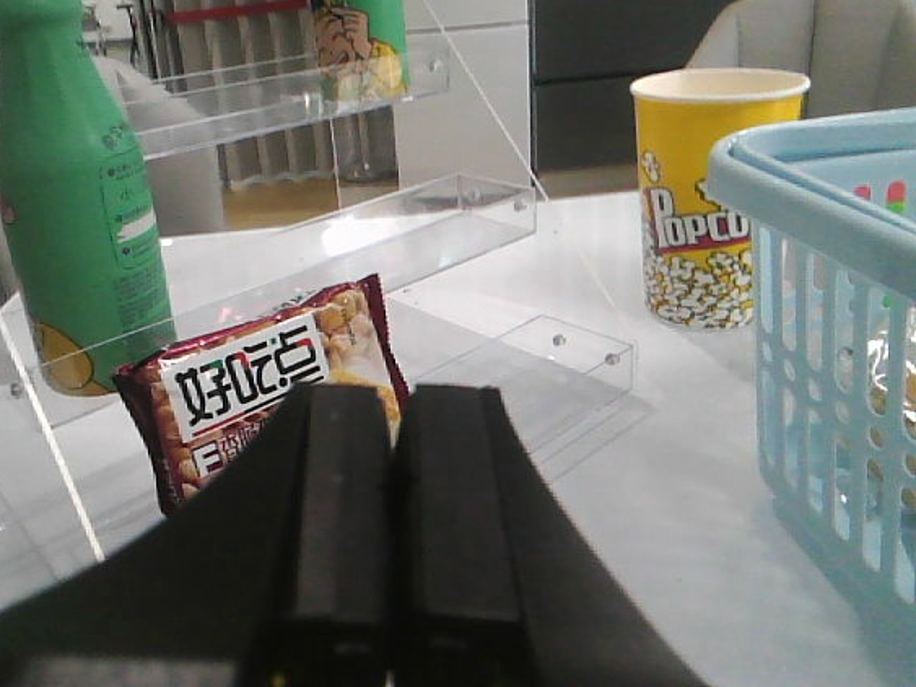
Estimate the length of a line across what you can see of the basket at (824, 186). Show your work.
Physical size: about 20.8 cm
Opposite edges: (811, 121), (811, 554)
Size in pixels = 554 - 121 = 433 px
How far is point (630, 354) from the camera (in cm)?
55.9
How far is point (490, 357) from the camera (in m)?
0.597
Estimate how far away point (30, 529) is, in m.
0.452
